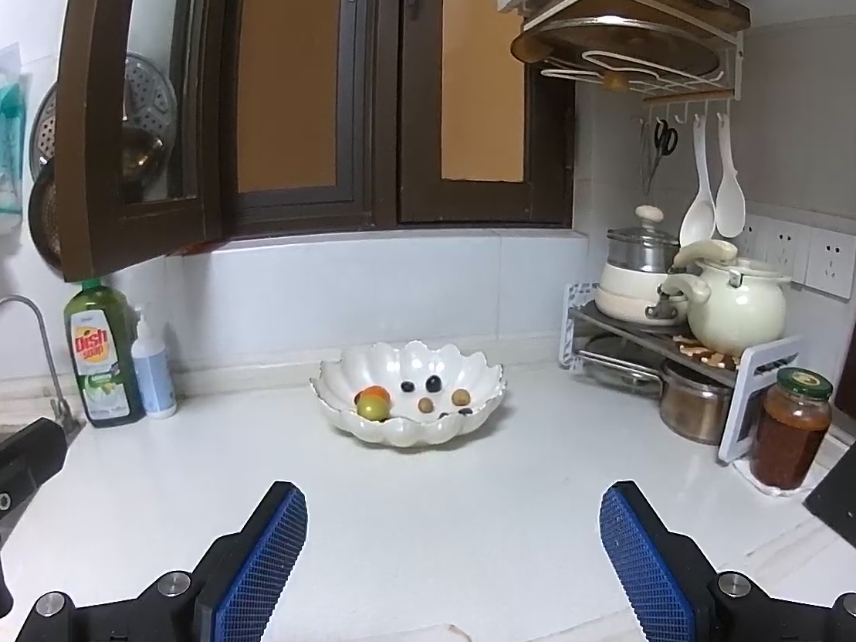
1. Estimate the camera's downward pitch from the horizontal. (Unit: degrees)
16°
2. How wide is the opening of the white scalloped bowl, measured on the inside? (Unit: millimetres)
267 mm
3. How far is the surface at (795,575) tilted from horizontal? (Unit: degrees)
0°
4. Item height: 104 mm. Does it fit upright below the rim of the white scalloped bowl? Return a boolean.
false
